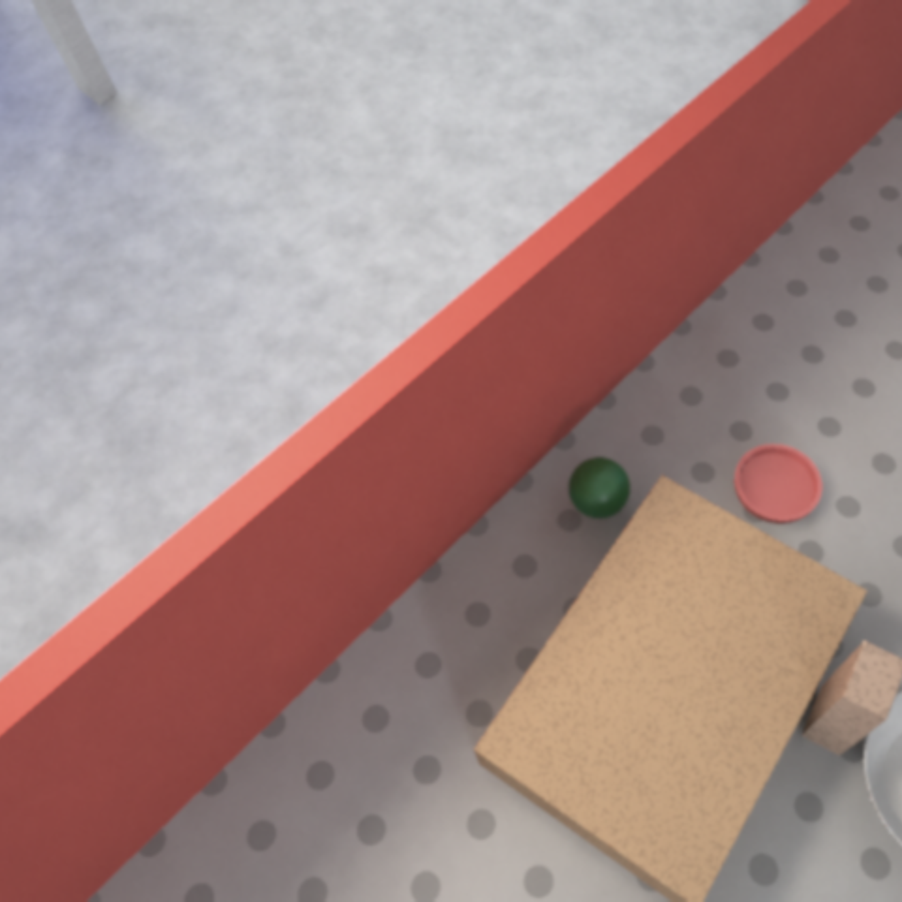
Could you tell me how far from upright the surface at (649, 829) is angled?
90°
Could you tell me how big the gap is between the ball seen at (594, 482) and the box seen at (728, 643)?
0.5 in
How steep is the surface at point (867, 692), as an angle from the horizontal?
0°
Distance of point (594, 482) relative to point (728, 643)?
5.3 in
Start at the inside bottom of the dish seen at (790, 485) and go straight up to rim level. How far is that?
0.3 in
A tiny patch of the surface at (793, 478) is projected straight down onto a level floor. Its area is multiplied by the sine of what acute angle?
90°
